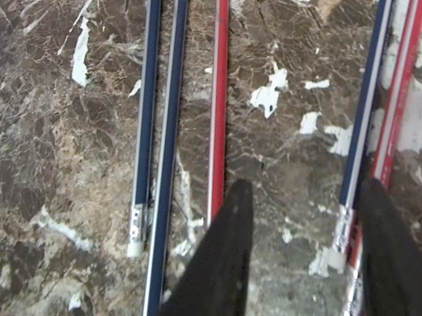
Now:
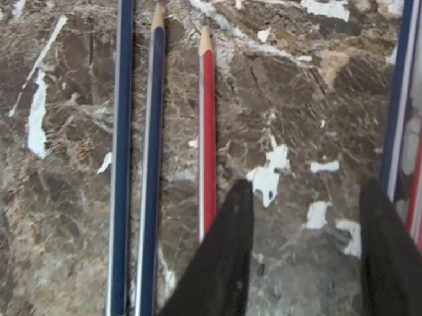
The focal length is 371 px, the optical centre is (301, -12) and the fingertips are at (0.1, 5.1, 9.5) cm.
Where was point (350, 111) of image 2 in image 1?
[340, 39]
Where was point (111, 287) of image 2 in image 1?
[136, 184]
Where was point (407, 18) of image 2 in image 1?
out of view
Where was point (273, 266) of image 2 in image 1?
[270, 164]
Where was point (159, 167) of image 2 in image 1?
[179, 90]
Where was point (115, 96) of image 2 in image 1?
[145, 35]
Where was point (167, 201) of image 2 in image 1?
[186, 116]
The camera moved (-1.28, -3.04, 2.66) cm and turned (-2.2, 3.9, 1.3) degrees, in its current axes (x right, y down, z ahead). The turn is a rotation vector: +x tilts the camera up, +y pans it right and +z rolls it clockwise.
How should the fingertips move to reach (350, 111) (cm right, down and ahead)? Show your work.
Match in image 1: (340, 39)
Lens distortion: small
With the camera's turn undone = (340, 39) rotated by (2.2, -3.9, -1.3) degrees = (315, 24)
Disparity in y = 24 - 111 = -87 px
Pixels from centre = 24 - (-12) = 36 px
Depth = (focal length × move down - pixels from centre × move ahead) / disparity = (371 × (-3.04) - 36 × 2.66) / (-87) = (-1127.84 - 95.76) / (-87) = -1223.6 / (-87) = 14.1 cm
Right of the camera ≈ 1.9 cm
Down from the camera ≈ 4.3 cm
From the fingertips = (right, down, depth) - fingertips = (1.9, 4.3, 14.1) - (0.1, 5.1, 9.5) = (1.8, -0.8, 4.6) cm
If I closed now, would that point be between the fingertips? no
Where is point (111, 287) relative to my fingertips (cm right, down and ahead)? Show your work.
Match in image 1: (136, 184)
Lens distortion: small
With the camera's turn undone = (136, 184) rotated by (2.2, -3.9, -1.3) degrees = (113, 176)
Disparity in y = 176 - 287 = -111 px
Pixels from centre = 176 - (-12) = 188 px
Depth = (focal length × move down - pixels from centre × move ahead) / disparity = (371 × (-3.04) - 188 × 2.66) / (-111) = (-1127.84 - 500.08) / (-111) = -1627.92 / (-111) = 14.7 cm
Right of the camera ≈ -7.6 cm
Down from the camera ≈ 11.1 cm
From the fingertips = (right, down, depth) - fingertips = (-7.6, 11.1, 14.7) - (0.1, 5.1, 9.5) = (-7.7, 6.0, 5.2) cm
If I closed now, would that point be between the fingertips? no
